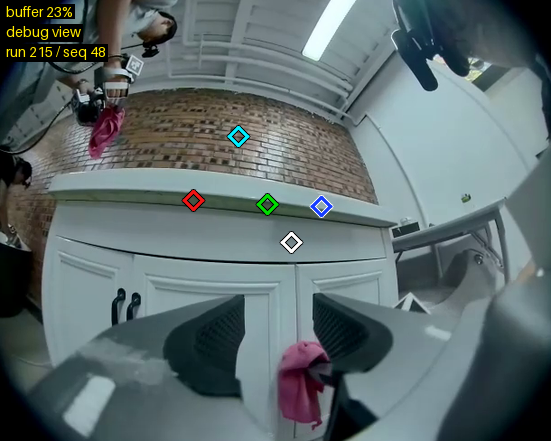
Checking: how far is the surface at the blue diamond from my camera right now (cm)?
25.4cm
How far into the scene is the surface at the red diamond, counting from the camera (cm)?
20.9cm
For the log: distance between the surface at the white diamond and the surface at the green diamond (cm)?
8.4cm
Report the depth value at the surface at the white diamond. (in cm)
25.6cm
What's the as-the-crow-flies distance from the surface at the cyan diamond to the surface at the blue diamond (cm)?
101.6cm
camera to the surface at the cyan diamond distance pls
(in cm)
95.5cm
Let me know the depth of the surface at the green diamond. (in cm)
23.2cm
